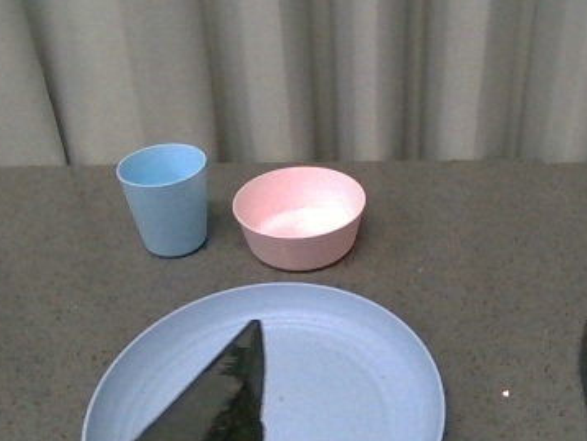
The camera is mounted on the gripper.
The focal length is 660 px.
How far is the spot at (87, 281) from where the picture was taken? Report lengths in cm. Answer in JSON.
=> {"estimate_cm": 58.6}
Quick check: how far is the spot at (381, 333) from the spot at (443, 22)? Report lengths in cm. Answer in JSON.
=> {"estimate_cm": 36.7}
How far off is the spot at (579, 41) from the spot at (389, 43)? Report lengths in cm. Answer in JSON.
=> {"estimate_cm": 20.1}
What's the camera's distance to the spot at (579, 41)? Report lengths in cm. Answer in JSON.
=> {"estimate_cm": 65.5}
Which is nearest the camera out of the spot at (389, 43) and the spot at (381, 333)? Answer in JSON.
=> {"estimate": "spot at (381, 333)"}
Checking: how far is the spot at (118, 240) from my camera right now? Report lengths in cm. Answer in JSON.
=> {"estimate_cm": 63.7}
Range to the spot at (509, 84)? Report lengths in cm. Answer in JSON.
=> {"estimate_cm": 71.1}
